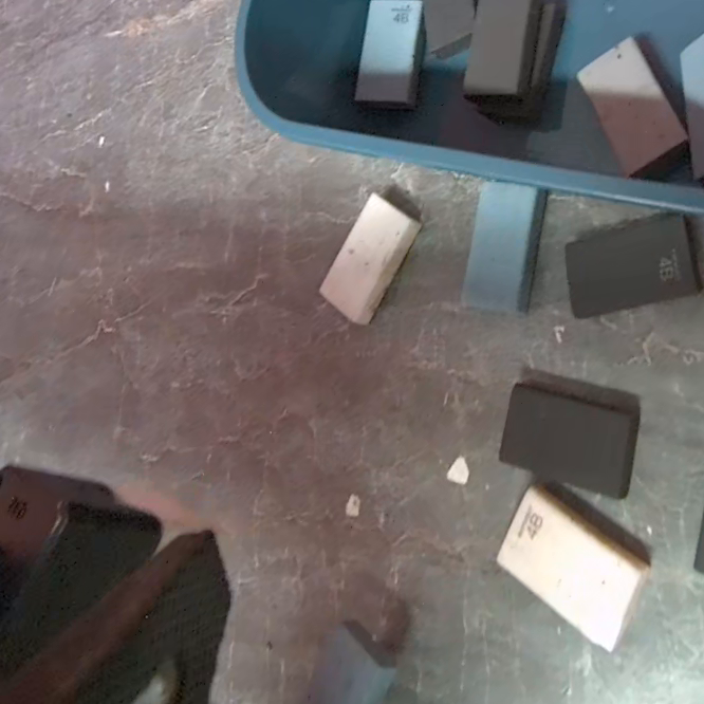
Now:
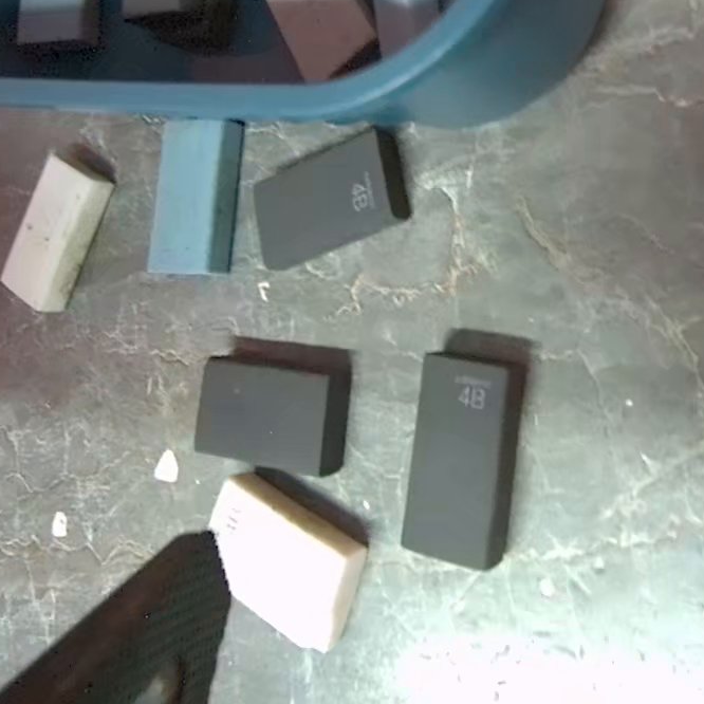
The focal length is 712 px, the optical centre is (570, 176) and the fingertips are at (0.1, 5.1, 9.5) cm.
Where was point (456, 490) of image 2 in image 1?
out of view
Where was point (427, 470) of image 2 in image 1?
out of view
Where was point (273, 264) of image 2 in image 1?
[576, 314]
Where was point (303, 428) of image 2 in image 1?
[603, 456]
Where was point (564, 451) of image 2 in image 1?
out of view
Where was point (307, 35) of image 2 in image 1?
[625, 129]
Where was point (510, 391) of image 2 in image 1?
out of view
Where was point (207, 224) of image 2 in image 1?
[519, 272]
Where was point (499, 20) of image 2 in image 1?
out of view
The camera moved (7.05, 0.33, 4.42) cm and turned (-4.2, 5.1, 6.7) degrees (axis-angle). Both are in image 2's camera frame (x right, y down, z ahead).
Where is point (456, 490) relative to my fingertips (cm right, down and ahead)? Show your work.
Same point in image 1: out of view, so can't triangulate
Depth by eye ≈ 17.1 cm
Right of the camera ≈ -2.7 cm
Down from the camera ≈ 7.0 cm
Offset = (right, down, depth) − fingertips = (-2.7, 7.0, 17.1) − (0.1, 5.1, 9.5) = (-2.8, 1.9, 7.6) cm
Between the fingers? no
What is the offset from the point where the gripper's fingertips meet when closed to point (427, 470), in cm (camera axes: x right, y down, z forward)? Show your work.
Same point in image 1: out of view, so can't triangulate
Depth by eye ≈ 17.5 cm
Right of the camera ≈ -3.5 cm
Down from the camera ≈ 6.8 cm
Offset = (right, down, depth) − fingertips = (-3.5, 6.8, 17.5) − (0.1, 5.1, 9.5) = (-3.6, 1.7, 8.0) cm
Between the fingers? no
